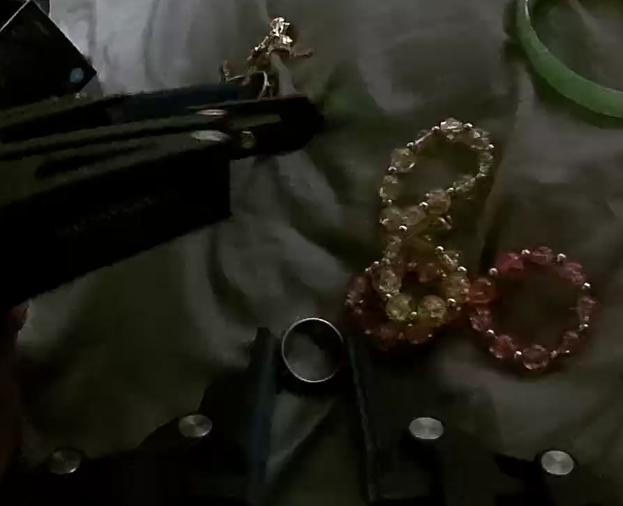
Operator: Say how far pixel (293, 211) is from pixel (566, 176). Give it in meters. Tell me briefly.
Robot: Straight-line distance, pixel (293, 211) to pixel (566, 176): 0.086 meters.
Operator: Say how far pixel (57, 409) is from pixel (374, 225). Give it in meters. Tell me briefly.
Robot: Straight-line distance, pixel (57, 409) to pixel (374, 225): 0.130 meters.
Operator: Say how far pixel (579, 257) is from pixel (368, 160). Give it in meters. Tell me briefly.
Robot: Straight-line distance, pixel (579, 257) to pixel (368, 160): 0.071 meters.
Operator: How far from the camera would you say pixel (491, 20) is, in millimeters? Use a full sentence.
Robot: The range from the camera to pixel (491, 20) is 133 millimeters.
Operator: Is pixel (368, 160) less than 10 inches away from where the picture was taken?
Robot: Yes.
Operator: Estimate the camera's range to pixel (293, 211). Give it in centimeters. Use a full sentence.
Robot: The estimated depth of pixel (293, 211) from the camera is 13.7 centimeters.
